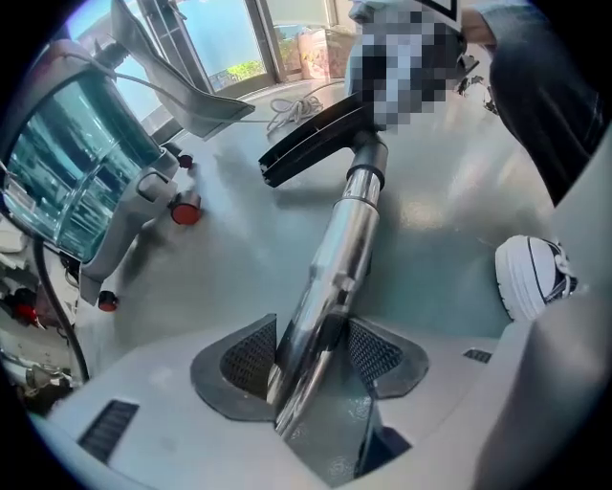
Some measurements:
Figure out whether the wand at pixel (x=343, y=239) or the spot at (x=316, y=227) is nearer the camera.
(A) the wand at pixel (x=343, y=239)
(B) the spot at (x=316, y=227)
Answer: A
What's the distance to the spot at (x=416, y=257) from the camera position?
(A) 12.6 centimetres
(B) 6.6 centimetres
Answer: A
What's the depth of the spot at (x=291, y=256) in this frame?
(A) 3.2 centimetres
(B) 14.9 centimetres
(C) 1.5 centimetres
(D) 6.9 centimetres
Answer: B
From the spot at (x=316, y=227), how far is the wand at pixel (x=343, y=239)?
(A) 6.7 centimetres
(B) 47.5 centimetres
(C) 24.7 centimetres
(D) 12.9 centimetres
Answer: A
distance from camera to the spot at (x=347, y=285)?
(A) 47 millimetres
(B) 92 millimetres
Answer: B
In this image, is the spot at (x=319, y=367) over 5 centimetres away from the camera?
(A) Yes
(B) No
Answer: A
